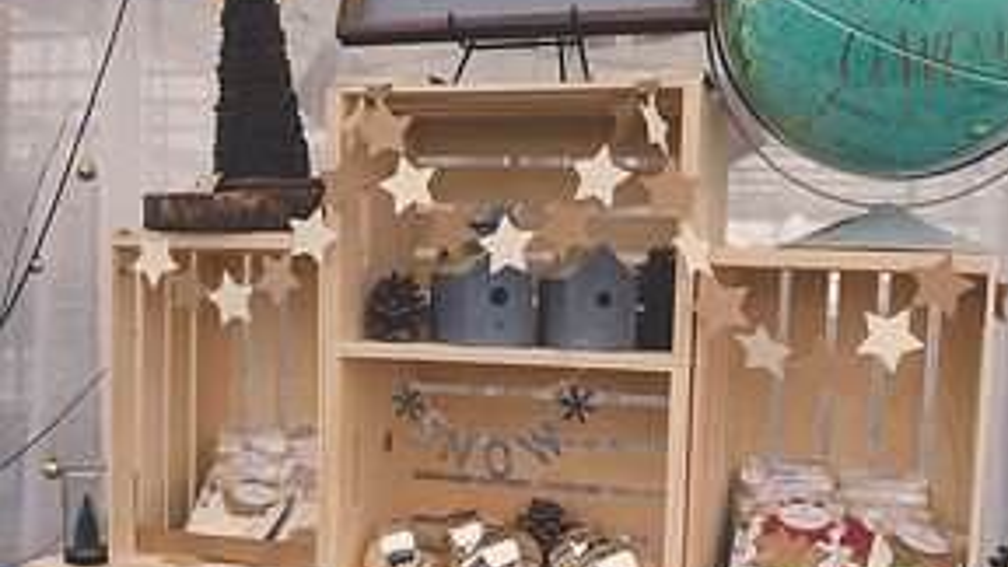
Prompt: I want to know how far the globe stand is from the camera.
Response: ~1.46 m

